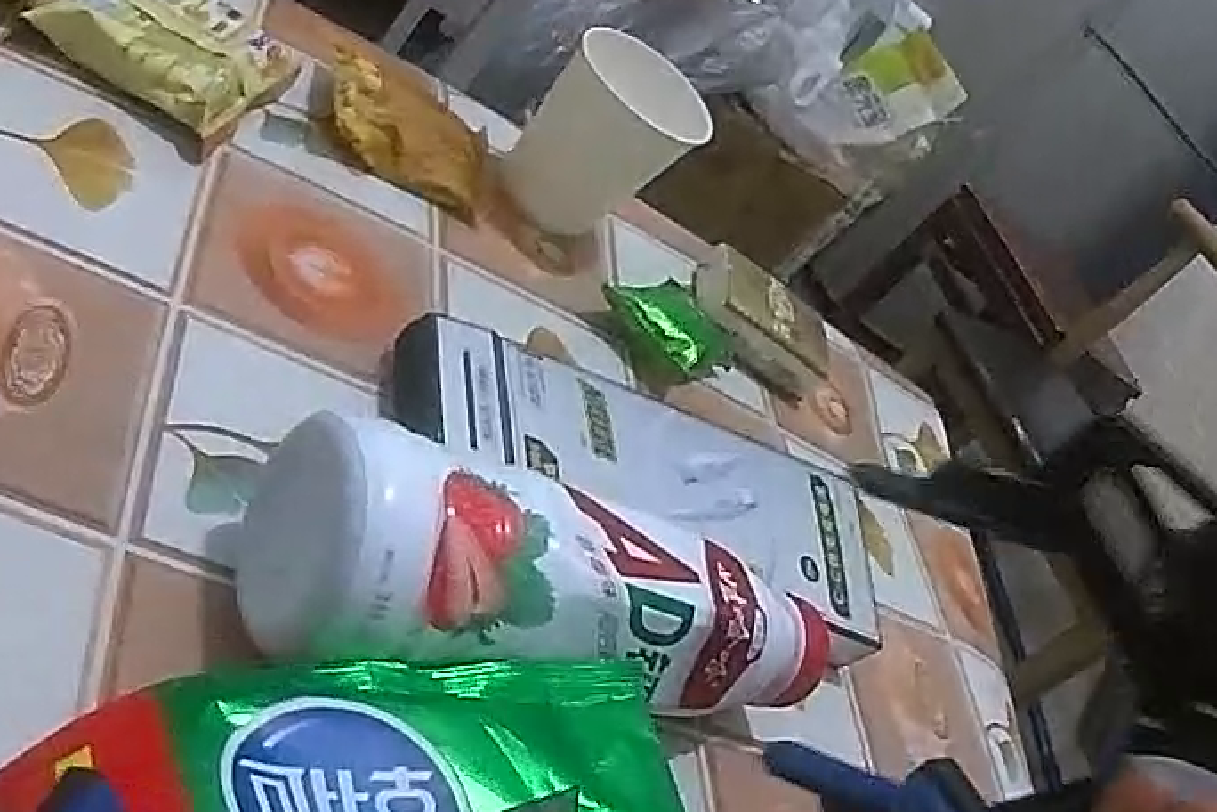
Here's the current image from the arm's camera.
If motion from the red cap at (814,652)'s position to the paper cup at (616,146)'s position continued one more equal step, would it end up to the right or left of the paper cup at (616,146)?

Left.

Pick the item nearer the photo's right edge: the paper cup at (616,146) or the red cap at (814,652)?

The red cap.

